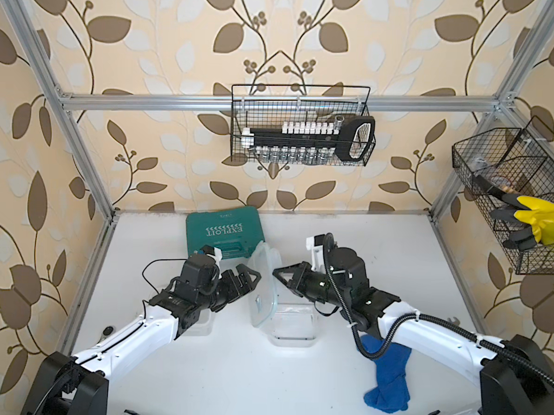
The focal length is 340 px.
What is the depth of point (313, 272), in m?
0.742
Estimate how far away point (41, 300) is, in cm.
89.4
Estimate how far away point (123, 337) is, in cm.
51.5
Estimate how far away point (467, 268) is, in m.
1.126
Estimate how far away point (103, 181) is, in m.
1.172
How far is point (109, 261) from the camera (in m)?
1.111
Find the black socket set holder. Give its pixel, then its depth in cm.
(297, 143), 86.6 cm
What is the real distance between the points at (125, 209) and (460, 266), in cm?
118.3
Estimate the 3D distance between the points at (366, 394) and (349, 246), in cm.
47.4
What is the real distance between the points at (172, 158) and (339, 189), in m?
0.572
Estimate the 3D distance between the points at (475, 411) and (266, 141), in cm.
69.5
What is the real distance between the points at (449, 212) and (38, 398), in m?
1.273
